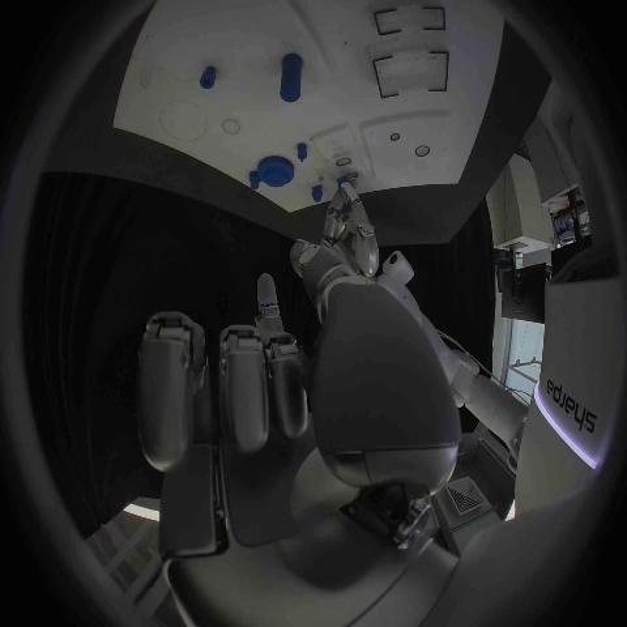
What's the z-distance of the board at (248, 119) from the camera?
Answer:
approximately 15.7 centimetres
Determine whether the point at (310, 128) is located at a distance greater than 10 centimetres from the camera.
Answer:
yep
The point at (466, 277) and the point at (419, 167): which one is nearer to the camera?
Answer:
the point at (419, 167)
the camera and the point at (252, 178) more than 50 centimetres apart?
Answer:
nope
